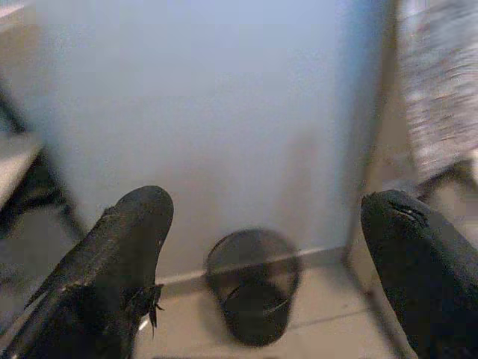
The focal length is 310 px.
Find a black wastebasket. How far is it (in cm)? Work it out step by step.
Position in the image: (254, 280)
Edges: (235, 232), (282, 333)
Size in the image = √((282 − 235)² + (333 − 232)²) = 111 px
Physical size ≈ 31.0 cm
Depth = focal length × physical size ÷ size in the image = 310 × 31.0 ÷ 111 = 86.6 cm
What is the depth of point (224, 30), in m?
0.541
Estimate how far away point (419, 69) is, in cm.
50.7
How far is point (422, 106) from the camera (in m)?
0.527
